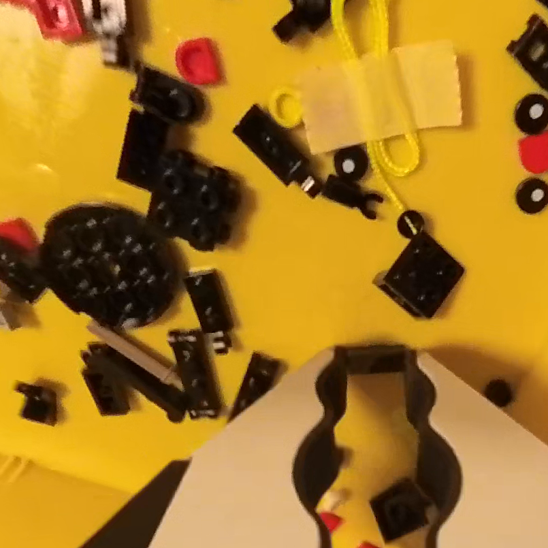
**How far away does the black square plate seen at [422, 273] sit from the point where this was shot?
Options: 65 mm | 32 mm | 278 mm | 135 mm**
135 mm

**How far does the black round plate seen at [112, 266] lie from the point of view of this shot?
Options: 151 mm | 253 mm**
151 mm

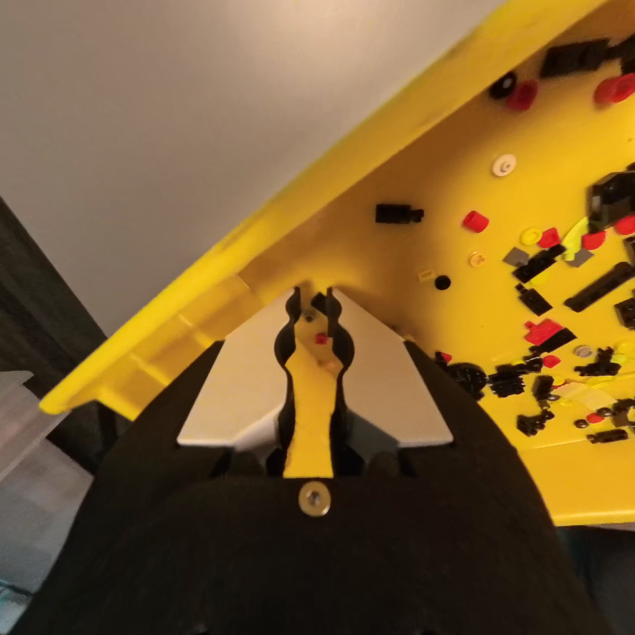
**How far away does the yellow bin seen at [343, 165] sit from the point where this was shot?
Options: 35 mm | 62 mm**
35 mm

**How far does point [187, 194] lie from the point of view of this shot?
Options: 95 mm | 140 mm**
140 mm

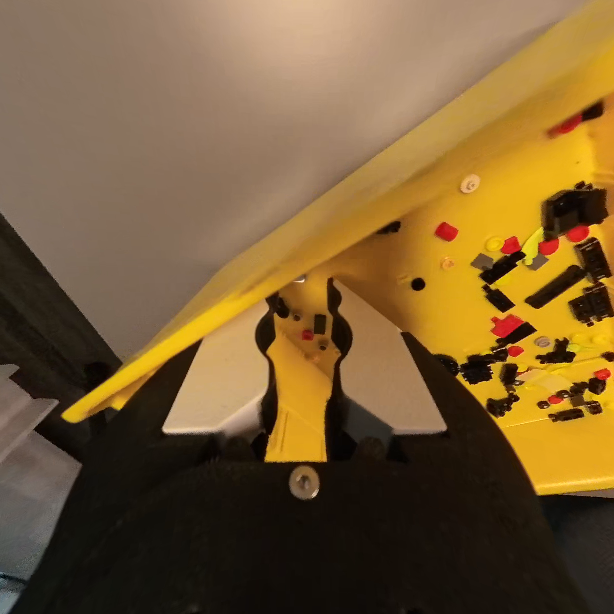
**How far away does the yellow tray seen at [382, 212] sit from the point where this was shot?
Options: 25 mm | 48 mm**
48 mm

**How far does point [521, 8] lie from the point of view of this shot?
Options: 167 mm | 90 mm | 49 mm | 309 mm**
90 mm

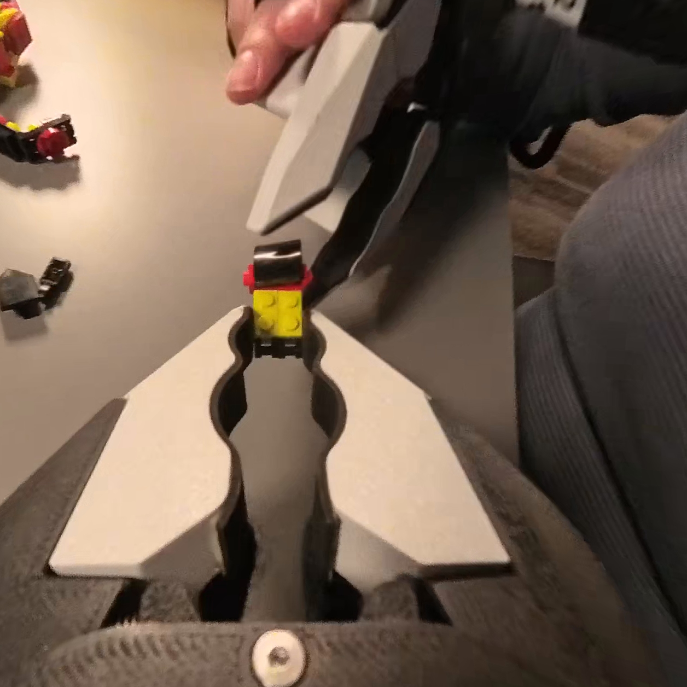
**How far away does point [345, 556] sit from the point where this was shot?
Options: 72 mm | 152 mm**
72 mm

**How far does point [485, 351] lie from the point of view of this shot?
Options: 268 mm | 134 mm | 1063 mm | 533 mm**
268 mm

